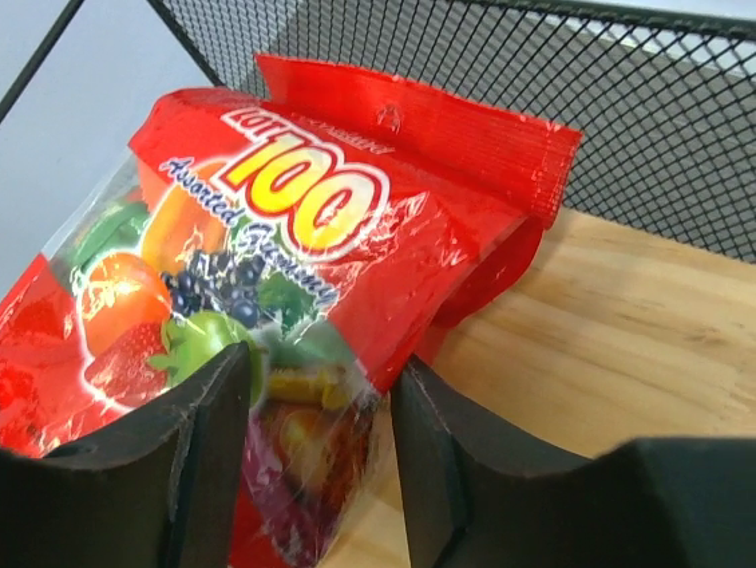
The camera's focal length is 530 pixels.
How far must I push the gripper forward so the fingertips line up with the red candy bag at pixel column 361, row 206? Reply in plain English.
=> The gripper's remaining advance to be level with the red candy bag at pixel column 361, row 206 is 0.019 meters.
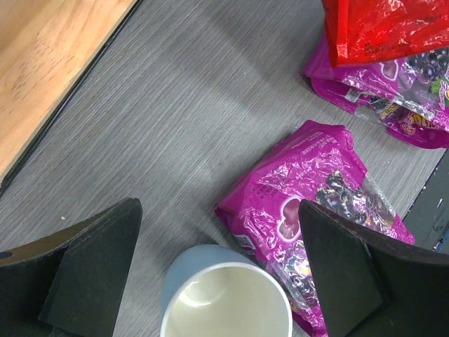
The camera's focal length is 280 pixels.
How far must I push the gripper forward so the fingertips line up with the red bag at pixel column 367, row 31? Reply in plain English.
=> The gripper's remaining advance to be level with the red bag at pixel column 367, row 31 is 0.115 meters.
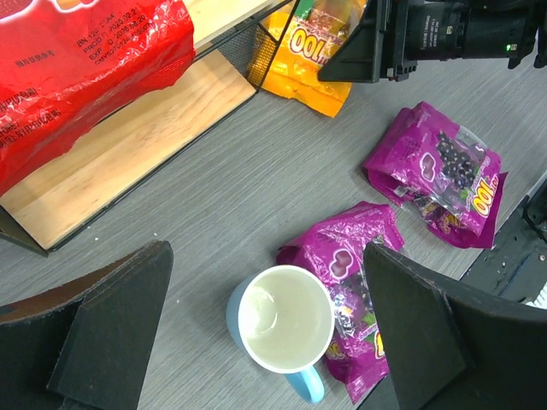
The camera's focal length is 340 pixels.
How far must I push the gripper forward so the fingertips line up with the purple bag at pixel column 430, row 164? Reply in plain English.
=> The gripper's remaining advance to be level with the purple bag at pixel column 430, row 164 is 0.227 meters.
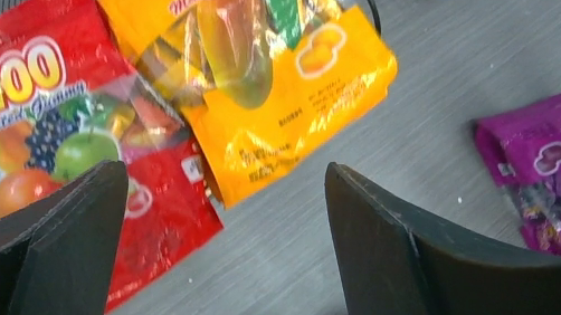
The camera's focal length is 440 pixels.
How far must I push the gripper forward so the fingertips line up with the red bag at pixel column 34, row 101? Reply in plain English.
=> The gripper's remaining advance to be level with the red bag at pixel column 34, row 101 is 0.082 meters.
